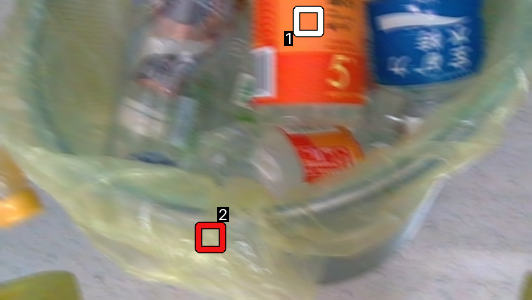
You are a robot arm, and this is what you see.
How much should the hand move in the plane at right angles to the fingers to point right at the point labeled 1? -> Right by 5 mm / up by 25 mm
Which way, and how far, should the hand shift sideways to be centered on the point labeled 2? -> Left by 31 mm
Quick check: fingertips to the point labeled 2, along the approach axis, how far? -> Approx. 56 mm
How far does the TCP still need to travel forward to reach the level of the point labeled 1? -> Approx. 140 mm
